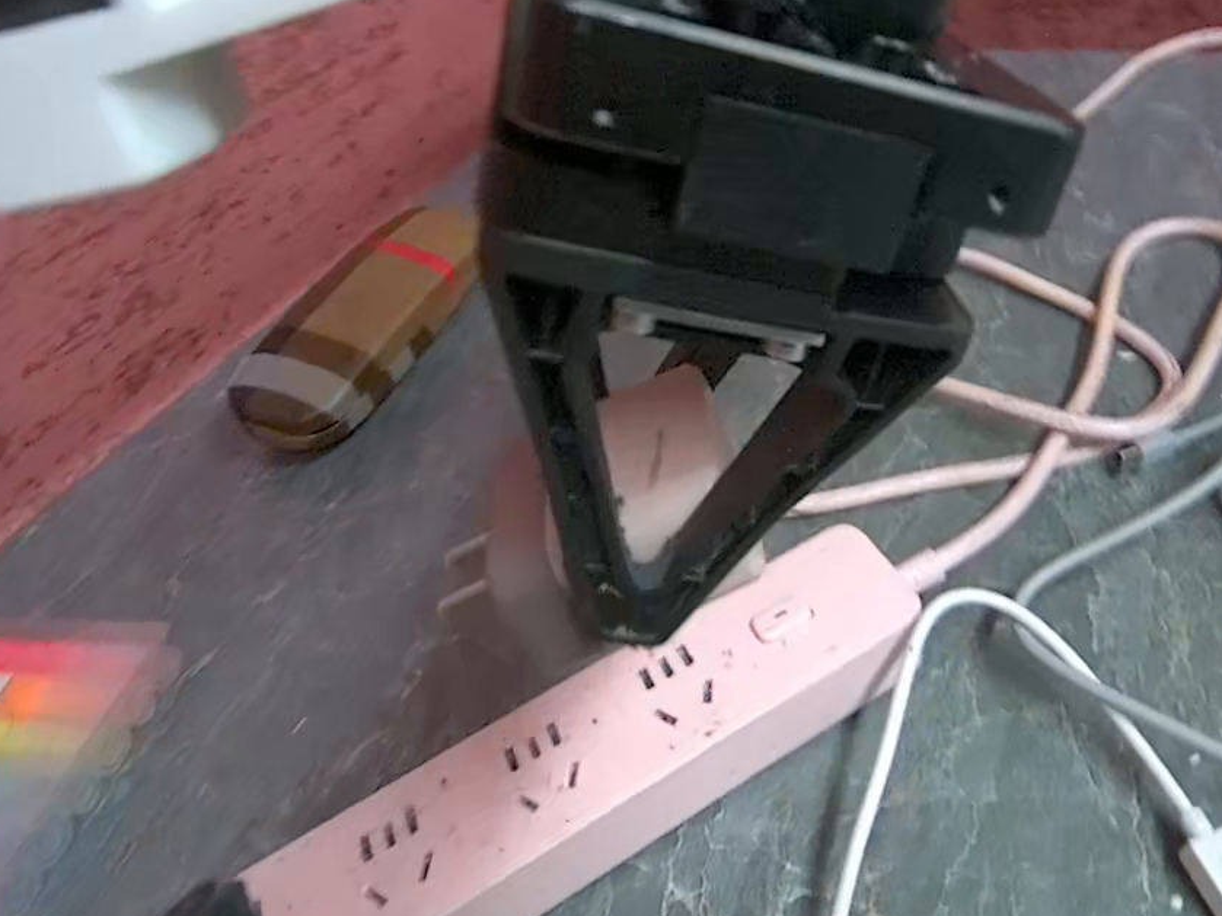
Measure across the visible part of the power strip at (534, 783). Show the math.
Physical size: about 4.9 cm
Opposite edges: (495, 722), (596, 877)
Size in pixels = sqrt((596 - 495)^2 + (877 - 722)^2) = 185 px
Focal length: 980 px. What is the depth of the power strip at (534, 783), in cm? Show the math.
Distance = focal length * physical size / size in pixels = 980 * 4.9 / 185 = 26.0 cm
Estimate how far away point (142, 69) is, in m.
0.122
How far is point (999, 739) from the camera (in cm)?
28.4
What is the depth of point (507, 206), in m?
0.112
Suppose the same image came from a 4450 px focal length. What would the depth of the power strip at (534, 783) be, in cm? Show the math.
Distance = focal length * physical size / size in pixels = 4450 * 4.9 / 185 = 117.9 cm
